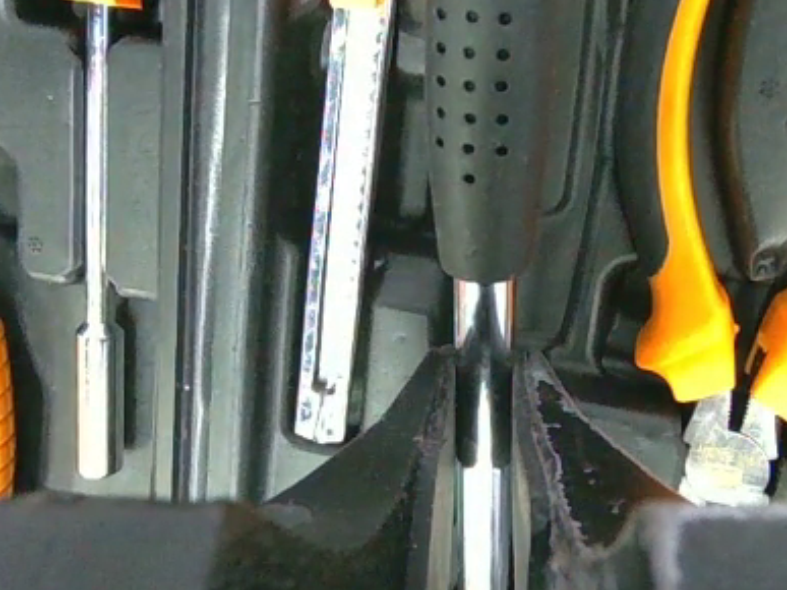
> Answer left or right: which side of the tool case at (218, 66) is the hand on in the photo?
right
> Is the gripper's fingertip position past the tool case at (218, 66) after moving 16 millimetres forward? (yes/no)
no
